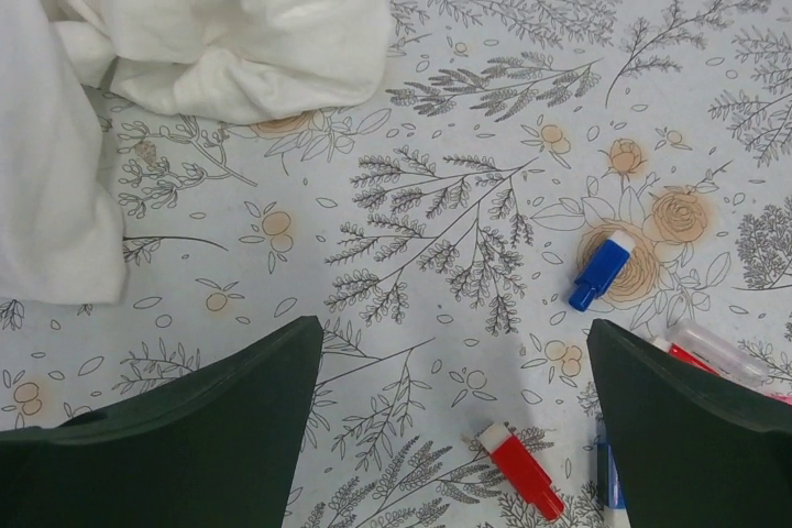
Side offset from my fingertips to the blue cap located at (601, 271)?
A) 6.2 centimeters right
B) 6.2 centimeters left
A)
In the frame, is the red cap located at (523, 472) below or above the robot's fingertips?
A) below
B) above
A)
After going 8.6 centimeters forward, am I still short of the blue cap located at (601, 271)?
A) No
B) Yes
A)
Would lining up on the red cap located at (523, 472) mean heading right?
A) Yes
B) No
A)
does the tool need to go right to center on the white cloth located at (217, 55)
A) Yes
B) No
B)
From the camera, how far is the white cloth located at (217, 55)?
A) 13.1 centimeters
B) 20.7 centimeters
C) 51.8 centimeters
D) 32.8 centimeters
B)
